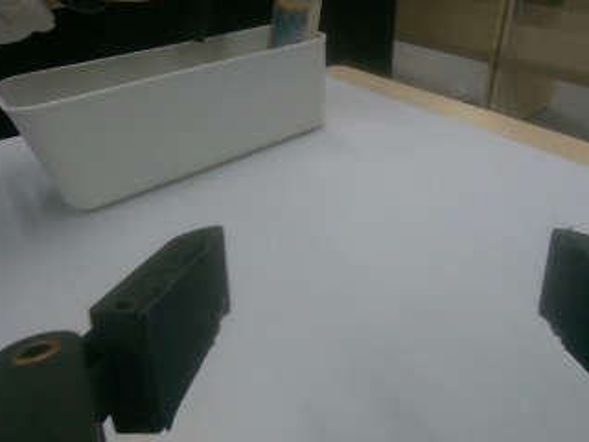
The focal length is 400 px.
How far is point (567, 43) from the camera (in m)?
1.447
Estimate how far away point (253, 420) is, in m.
0.193
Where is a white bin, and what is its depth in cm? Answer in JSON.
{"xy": [129, 120], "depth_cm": 31.3}
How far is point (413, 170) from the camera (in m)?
0.373
